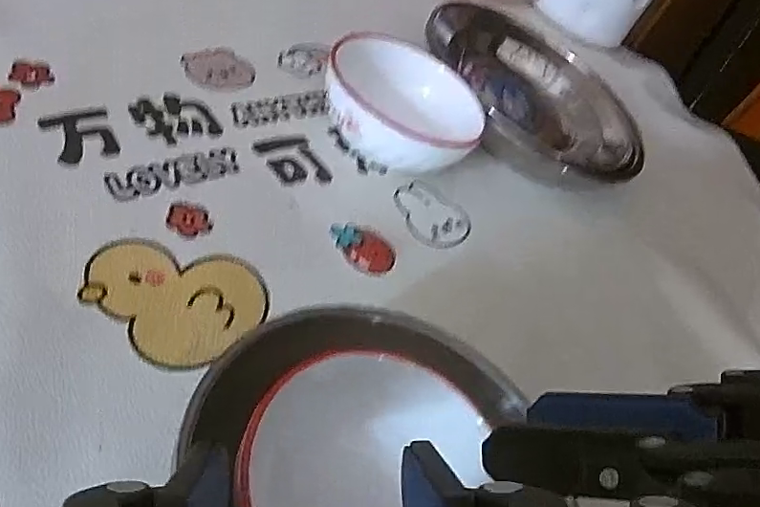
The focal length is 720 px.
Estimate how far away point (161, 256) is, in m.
0.27
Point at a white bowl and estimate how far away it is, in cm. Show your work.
Pixel: (423, 104)
Endpoints: (330, 53), (464, 156)
Span in pixels = √((464 - 330)² + (156 - 53)²) = 169 px
Actual span ≈ 8.6 cm
Depth = focal length · actual span / span in pixels = 720 · 8.6 / 169 = 36.6 cm
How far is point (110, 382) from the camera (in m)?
0.23
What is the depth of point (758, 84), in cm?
84.5
